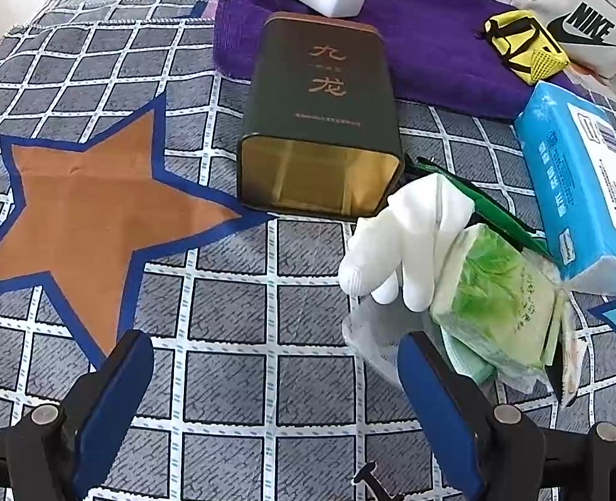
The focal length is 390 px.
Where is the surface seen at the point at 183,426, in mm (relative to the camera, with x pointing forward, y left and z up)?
(159, 56, -82)

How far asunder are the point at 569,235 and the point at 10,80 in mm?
452

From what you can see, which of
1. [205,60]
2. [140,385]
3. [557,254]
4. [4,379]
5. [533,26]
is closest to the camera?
[140,385]

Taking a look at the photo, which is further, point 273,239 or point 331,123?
point 273,239

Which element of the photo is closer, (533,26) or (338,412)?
(338,412)

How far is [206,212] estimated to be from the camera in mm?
212

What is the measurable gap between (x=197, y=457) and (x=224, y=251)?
10.7 centimetres

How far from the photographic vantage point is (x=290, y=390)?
0.17 meters

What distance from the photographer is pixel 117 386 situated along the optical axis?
0.269 ft

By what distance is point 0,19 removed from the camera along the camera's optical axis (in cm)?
42.4

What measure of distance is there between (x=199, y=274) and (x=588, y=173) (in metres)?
0.26

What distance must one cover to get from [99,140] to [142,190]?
56mm

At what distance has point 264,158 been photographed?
0.18m

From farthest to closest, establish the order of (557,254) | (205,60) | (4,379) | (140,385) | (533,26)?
1. (533,26)
2. (205,60)
3. (557,254)
4. (4,379)
5. (140,385)

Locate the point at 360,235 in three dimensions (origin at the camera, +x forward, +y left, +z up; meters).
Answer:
(0.174, -0.024, 0.007)

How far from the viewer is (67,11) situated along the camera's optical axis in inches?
11.11

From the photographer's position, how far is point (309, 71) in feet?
0.63

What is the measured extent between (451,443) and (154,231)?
17.9cm

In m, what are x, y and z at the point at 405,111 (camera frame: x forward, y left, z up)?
(0.279, -0.077, 0.106)

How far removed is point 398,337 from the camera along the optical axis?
7.71 inches

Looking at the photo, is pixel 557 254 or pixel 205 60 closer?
pixel 557 254

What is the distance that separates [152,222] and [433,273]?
151mm

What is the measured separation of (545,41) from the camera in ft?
1.07
